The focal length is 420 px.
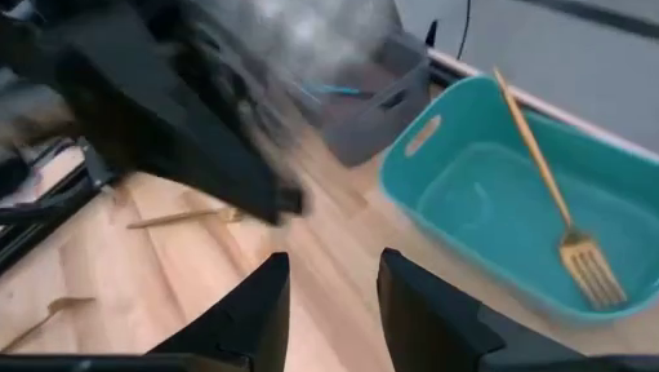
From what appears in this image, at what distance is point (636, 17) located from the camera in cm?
145.3

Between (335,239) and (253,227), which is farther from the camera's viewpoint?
(253,227)

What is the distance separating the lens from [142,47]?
0.394ft

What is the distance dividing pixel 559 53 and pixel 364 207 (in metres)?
1.362

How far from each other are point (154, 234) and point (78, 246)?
0.464 feet

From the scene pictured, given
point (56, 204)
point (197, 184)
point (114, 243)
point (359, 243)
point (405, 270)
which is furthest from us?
point (56, 204)

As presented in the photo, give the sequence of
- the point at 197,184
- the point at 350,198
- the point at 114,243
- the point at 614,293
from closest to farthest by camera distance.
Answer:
the point at 197,184 → the point at 614,293 → the point at 350,198 → the point at 114,243

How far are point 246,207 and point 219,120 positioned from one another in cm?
2.6

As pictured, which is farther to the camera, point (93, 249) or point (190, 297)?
point (93, 249)

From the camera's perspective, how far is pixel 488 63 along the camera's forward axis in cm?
157.2

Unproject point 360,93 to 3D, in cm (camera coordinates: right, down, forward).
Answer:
(3.8, -11.5, 53.1)

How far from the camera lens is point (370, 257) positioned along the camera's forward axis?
15.97 inches

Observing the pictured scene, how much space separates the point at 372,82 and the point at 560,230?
28.2 centimetres

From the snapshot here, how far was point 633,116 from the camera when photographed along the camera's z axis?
49.81 inches

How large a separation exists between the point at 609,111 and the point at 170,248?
4.374 feet

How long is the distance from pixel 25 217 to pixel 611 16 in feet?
5.860

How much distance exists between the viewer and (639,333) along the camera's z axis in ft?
0.994

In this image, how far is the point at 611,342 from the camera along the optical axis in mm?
305

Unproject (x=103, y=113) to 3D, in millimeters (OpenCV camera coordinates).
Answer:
(-71, -23, 127)

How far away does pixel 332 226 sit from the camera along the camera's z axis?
0.441 meters

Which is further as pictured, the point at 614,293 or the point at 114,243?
the point at 114,243

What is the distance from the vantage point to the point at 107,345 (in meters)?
0.457

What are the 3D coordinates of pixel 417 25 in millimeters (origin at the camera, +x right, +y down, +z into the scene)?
(372, -688, 1834)
